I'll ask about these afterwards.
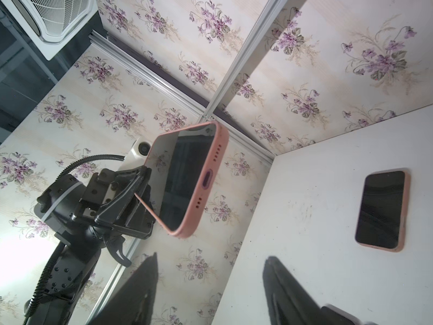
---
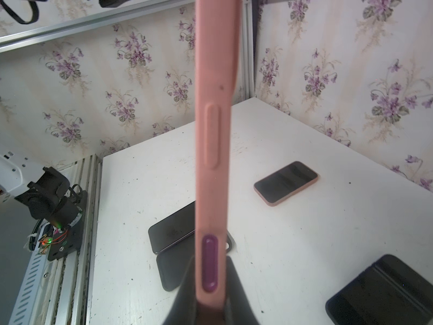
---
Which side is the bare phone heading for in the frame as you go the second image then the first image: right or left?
Right.
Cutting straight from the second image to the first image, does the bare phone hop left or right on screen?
Right.
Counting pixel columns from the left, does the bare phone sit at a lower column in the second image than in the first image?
Yes.
